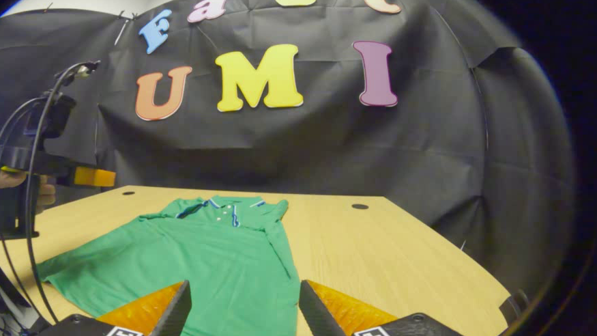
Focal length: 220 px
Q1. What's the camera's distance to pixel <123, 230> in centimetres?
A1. 35.3 cm

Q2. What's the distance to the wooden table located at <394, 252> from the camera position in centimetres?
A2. 36.9 cm

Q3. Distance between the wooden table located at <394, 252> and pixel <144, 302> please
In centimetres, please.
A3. 41.5 cm

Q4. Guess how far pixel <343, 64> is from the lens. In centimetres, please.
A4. 74.2 cm

